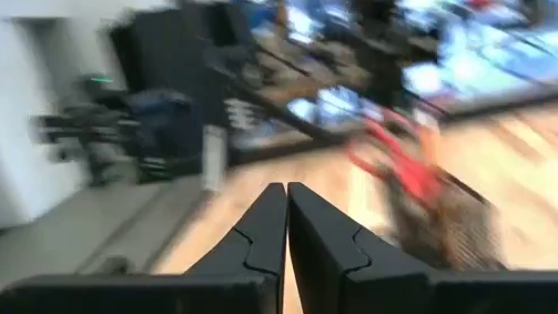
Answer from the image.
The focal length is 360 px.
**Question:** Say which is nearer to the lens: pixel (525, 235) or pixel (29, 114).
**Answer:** pixel (525, 235)

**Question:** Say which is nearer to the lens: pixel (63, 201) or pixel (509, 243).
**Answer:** pixel (509, 243)

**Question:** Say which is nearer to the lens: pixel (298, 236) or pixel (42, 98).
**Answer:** pixel (298, 236)

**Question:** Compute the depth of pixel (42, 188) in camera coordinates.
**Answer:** approx. 3.7 meters

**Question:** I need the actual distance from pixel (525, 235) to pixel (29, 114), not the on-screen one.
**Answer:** approx. 4.4 meters

